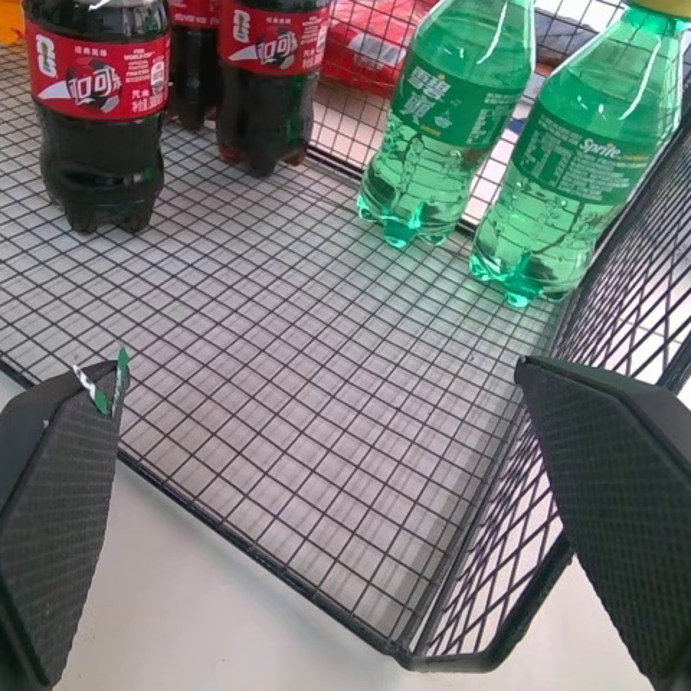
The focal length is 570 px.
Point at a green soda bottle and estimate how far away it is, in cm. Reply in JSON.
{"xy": [470, 64], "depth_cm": 26.3}
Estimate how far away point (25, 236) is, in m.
0.295
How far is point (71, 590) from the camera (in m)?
0.074
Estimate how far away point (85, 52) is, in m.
0.231
